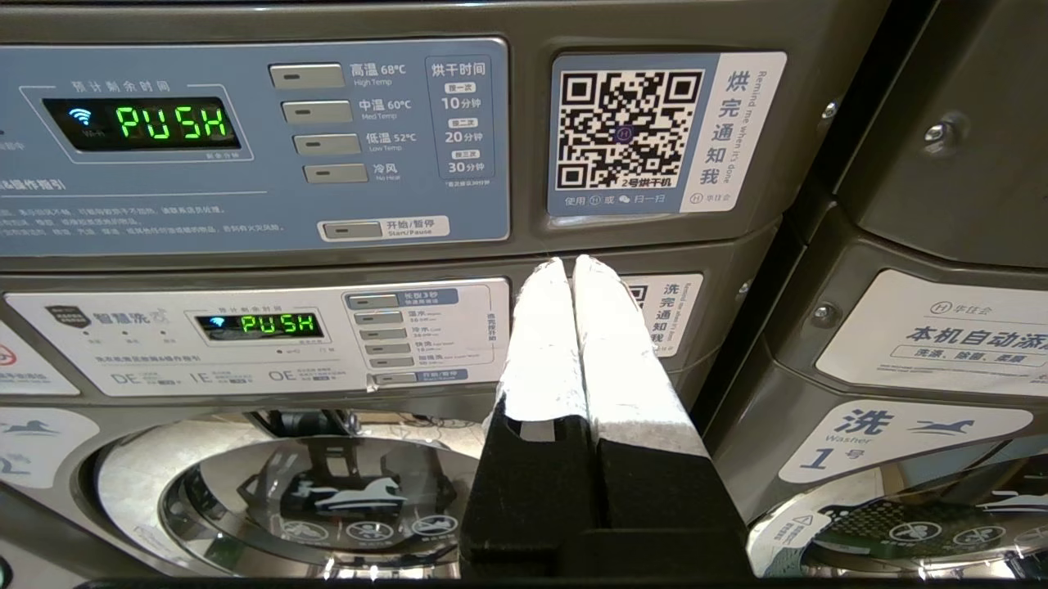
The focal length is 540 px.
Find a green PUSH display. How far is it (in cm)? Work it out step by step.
Pixel: (170, 123)
Endpoints: (57, 125), (229, 123)
Apparent span = sqrt((229 - 57)**2 + (125 - 123)**2) = 172 px
True span ~ 6.8 cm
Depth = focal length * true span / apparent span = 540 * 6.8 / 172 = 21.3 cm
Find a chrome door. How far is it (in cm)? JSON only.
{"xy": [304, 490], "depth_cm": 53.6}
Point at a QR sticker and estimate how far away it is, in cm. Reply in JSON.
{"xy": [630, 128], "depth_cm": 24.0}
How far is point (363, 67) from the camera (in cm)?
20.4
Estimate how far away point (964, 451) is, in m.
0.440
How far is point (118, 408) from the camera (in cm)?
37.2
